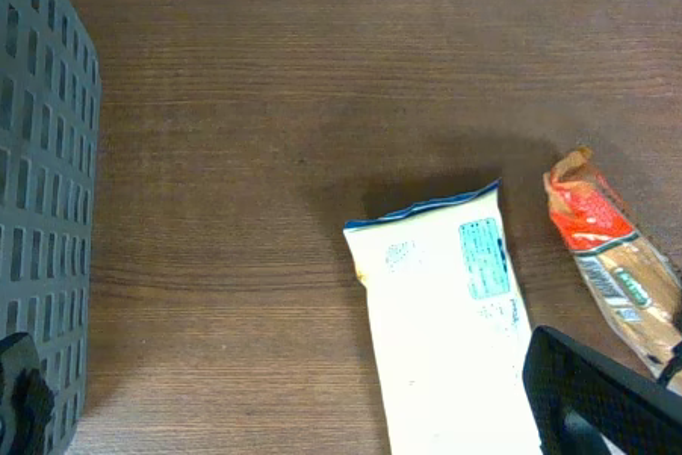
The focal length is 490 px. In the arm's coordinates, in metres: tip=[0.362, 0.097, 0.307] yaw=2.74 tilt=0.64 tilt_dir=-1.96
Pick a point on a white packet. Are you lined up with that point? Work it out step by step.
White packet: pixel (433, 268)
Where the gripper would land, going straight down: (291, 295)
Offset right in the picture ≈ 0.110 m
Offset up in the picture ≈ 0.023 m
Picture right, in the arm's axes = (cos(yaw), sin(yaw)) = (cos(2.74), sin(2.74)) = (-0.920, 0.391)
Picture up, in the arm's axes = (-sin(yaw), cos(yaw)) = (-0.391, -0.920)
Move = offset right × picture right + offset up × picture up = 0.110 × (-0.920, 0.391) + 0.023 × (-0.391, -0.920) = (-0.110, 0.022) m
Goal = tip + move = (0.362, 0.097) + (-0.110, 0.022) = (0.252, 0.119) m
Length of the move = √((-0.110)² + 0.022²) = 0.112 m
Lined up (within 0.02 m)? 0.112 ≥ 0.02, so no
